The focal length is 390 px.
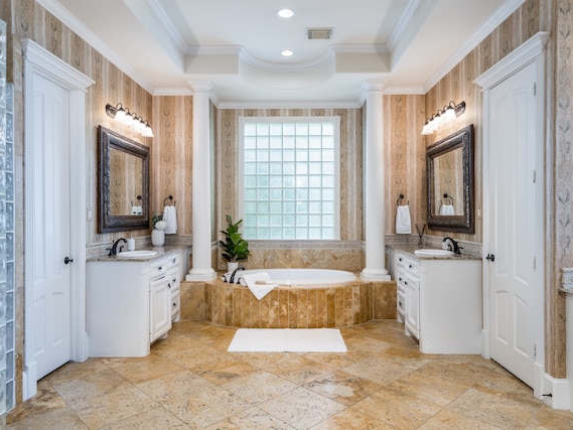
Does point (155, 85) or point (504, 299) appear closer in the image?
point (504, 299)

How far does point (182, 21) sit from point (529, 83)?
294 centimetres

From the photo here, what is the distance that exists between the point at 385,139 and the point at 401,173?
0.47 meters

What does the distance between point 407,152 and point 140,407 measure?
12.8 ft

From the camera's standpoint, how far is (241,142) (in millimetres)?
5495

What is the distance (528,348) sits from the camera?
273cm

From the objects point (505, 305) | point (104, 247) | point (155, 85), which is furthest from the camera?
point (155, 85)

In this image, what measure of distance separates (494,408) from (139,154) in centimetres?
404

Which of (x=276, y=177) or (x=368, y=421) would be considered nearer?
(x=368, y=421)

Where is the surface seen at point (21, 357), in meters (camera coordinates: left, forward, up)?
(1.71, 2.56, -0.92)

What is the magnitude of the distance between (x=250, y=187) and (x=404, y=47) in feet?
8.84

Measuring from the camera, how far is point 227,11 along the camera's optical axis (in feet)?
11.5

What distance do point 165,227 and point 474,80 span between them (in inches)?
140

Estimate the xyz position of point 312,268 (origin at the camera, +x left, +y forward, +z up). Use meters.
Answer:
(-0.36, 5.37, -0.73)

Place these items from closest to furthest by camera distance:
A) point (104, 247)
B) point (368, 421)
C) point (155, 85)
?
point (368, 421) → point (104, 247) → point (155, 85)

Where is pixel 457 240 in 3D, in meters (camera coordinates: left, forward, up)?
(-1.69, 3.89, -0.25)

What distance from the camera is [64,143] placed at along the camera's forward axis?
3.20m

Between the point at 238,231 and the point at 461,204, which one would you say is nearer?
the point at 461,204

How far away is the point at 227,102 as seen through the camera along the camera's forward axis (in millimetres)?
5429

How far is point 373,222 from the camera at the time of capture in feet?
15.1

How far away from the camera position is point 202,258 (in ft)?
15.1

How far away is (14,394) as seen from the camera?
8.00ft

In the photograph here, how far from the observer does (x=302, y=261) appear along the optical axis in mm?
5398
